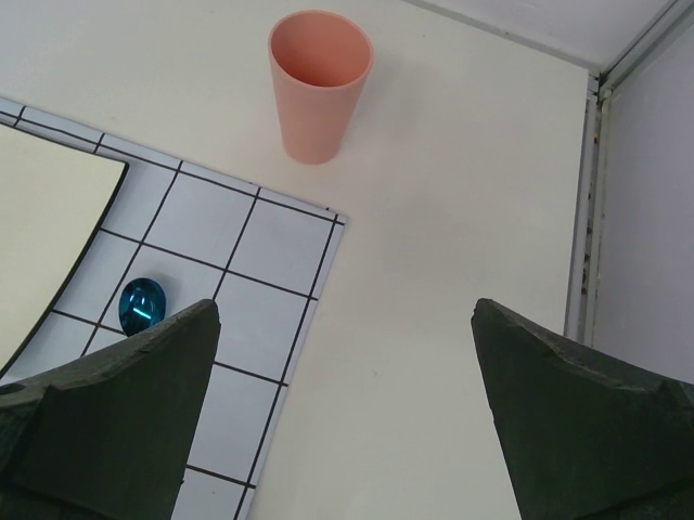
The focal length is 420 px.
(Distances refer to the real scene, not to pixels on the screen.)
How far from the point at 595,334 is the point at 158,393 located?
1.621 ft

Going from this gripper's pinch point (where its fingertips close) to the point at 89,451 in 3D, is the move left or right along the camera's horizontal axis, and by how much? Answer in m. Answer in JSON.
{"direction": "left", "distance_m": 0.044}

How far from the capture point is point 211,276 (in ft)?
1.291

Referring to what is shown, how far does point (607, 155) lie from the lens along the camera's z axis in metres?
0.564

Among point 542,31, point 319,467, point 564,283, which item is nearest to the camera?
point 319,467

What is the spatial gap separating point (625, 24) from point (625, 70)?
0.195 feet

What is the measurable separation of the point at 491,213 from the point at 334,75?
224mm

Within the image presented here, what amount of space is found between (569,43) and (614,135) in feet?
0.487

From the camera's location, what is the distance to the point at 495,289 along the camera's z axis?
43.8 cm

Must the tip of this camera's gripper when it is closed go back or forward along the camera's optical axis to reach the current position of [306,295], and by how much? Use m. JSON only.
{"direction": "forward", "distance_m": 0.253}

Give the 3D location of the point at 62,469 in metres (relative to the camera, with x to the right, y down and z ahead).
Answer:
(-0.046, 0.034, 0.067)

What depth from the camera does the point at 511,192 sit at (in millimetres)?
486

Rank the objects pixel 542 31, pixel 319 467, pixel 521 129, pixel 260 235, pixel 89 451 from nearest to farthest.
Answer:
1. pixel 89 451
2. pixel 319 467
3. pixel 260 235
4. pixel 521 129
5. pixel 542 31

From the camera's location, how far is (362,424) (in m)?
0.369

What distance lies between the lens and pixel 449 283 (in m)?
0.432

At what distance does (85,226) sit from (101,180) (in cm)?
4.8

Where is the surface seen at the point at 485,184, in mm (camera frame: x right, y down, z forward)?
(154, -86, 483)

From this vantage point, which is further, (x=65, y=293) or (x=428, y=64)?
(x=428, y=64)

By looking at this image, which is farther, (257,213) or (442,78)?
(442,78)

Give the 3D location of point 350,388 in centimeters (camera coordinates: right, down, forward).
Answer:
(0.0, 11.5, 37.9)

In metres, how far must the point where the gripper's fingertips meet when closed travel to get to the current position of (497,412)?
0.059

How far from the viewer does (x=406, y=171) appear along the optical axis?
47.2 centimetres

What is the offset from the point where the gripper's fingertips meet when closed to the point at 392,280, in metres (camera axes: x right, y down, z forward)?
(0.043, 0.003, 0.273)

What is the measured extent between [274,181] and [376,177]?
0.361 feet

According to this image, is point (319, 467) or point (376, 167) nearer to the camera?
point (319, 467)

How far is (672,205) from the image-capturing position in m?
0.435

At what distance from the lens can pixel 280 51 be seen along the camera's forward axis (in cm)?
36.7
